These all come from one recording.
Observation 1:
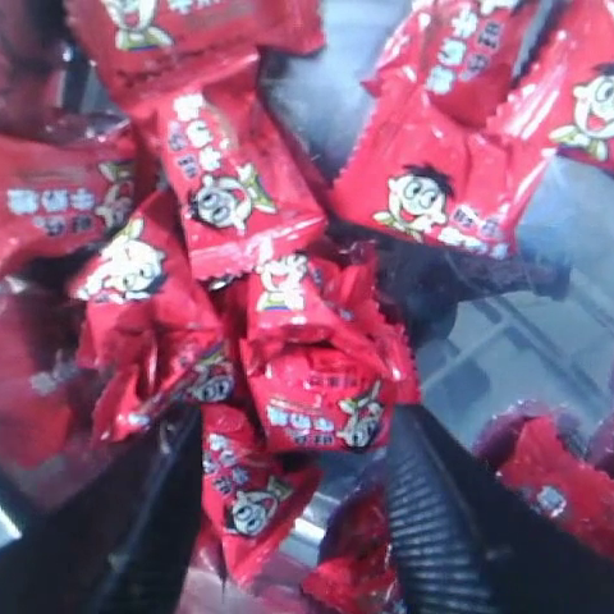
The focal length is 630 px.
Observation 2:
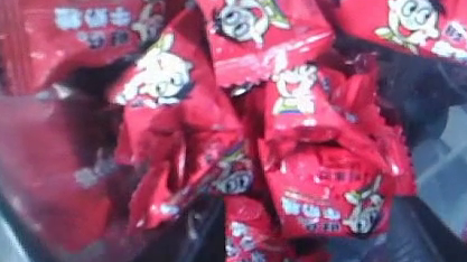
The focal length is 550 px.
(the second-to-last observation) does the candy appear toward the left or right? left
